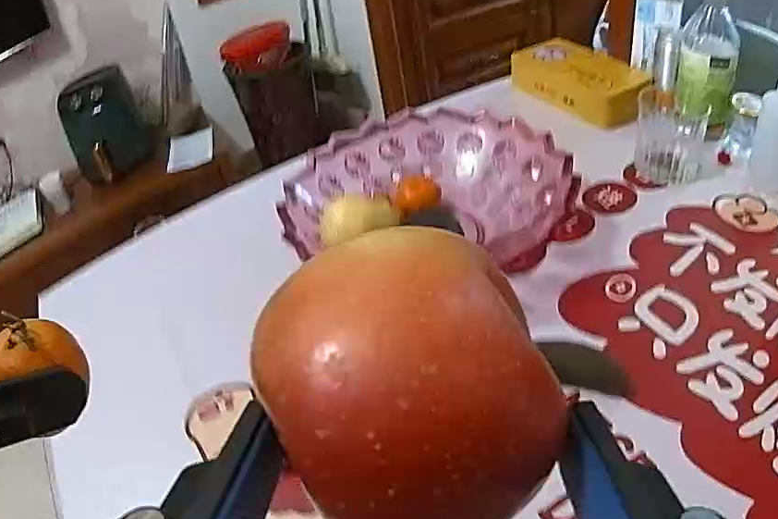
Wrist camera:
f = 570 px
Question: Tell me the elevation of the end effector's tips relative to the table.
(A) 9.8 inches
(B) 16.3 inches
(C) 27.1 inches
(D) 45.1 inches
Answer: A

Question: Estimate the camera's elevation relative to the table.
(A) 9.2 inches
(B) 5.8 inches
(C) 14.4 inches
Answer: C

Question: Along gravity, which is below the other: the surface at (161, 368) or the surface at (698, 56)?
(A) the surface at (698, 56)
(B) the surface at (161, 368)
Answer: B

